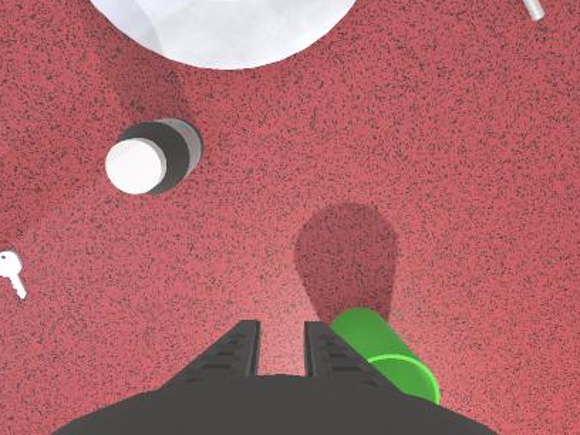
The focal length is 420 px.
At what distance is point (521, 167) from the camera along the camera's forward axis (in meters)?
0.364

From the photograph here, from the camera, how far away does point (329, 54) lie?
12.96 inches

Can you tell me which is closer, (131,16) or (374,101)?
(131,16)

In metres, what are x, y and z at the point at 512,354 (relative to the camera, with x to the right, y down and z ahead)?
(0.217, 0.133, 0.413)

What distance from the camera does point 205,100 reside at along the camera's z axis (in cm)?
33.2

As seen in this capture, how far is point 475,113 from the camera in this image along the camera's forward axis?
1.144 ft

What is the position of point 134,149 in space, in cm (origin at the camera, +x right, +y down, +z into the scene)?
(-8.5, -3.7, 22.7)

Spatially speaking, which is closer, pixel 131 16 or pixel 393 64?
pixel 131 16

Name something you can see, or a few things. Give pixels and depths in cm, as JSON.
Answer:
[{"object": "key", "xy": [10, 269], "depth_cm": 35.5}, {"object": "bottle", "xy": [151, 159], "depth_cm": 22.9}]

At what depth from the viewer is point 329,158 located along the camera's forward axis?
0.351 m

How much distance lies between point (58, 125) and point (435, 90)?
304 mm

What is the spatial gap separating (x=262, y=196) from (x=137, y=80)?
0.442 ft

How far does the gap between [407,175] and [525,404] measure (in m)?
0.273

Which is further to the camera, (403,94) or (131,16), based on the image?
(403,94)

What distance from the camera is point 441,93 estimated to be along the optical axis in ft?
1.124

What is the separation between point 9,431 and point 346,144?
0.410 meters

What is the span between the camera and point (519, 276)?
0.391 meters

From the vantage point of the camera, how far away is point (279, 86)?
0.333 m
